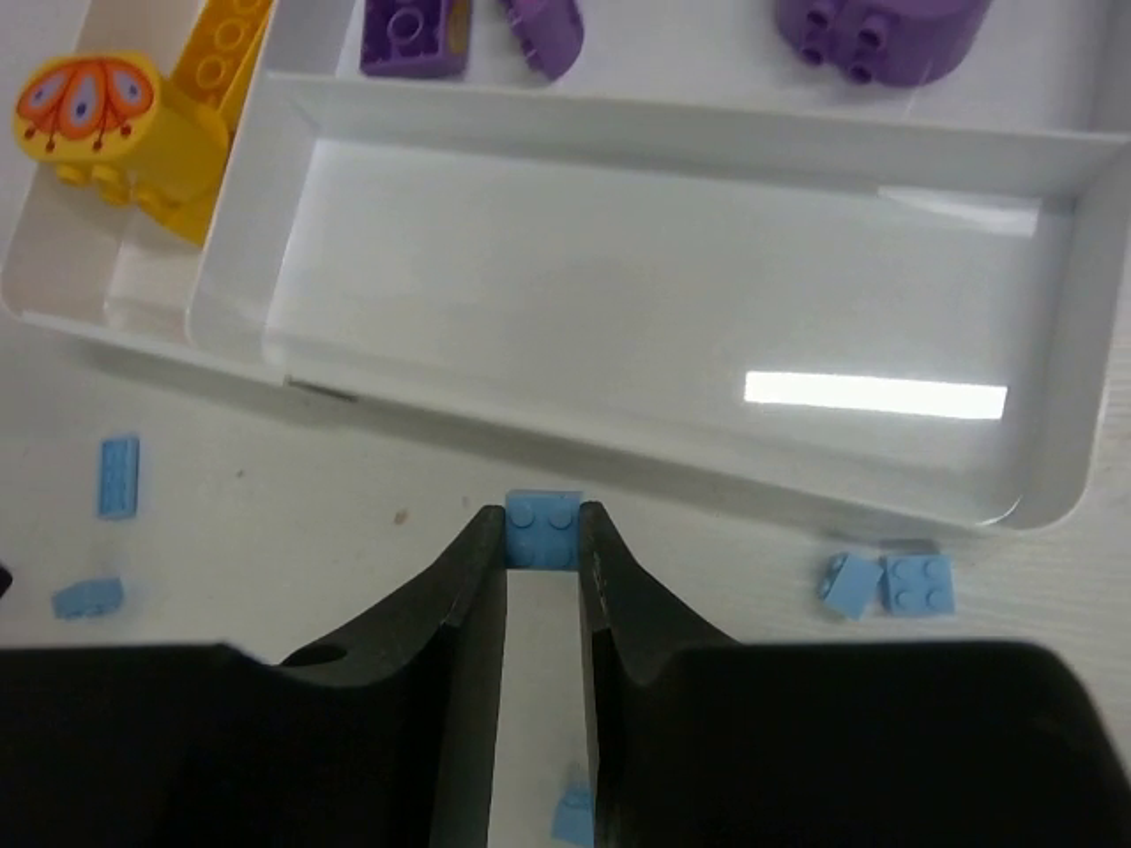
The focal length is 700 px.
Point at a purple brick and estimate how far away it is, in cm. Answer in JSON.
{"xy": [417, 39], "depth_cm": 23.7}
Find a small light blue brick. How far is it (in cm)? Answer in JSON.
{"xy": [916, 582], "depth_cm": 19.0}
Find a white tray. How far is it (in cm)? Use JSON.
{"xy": [587, 260], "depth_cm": 23.5}
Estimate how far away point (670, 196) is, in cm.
23.0
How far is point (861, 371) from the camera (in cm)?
20.8
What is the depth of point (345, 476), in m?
0.251
